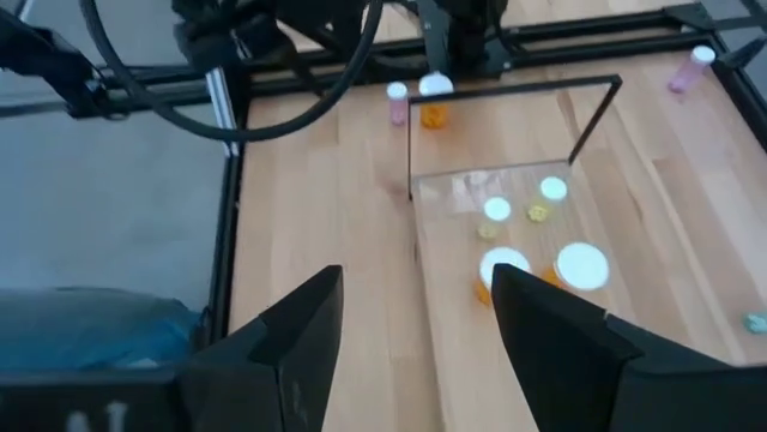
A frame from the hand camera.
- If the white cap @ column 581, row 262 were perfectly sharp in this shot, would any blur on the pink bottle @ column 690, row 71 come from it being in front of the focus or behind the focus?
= behind the focus
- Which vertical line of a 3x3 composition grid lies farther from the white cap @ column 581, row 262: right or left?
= left
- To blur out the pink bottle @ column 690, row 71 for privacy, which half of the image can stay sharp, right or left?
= left
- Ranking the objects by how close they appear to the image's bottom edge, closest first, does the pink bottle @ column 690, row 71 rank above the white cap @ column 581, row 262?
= no
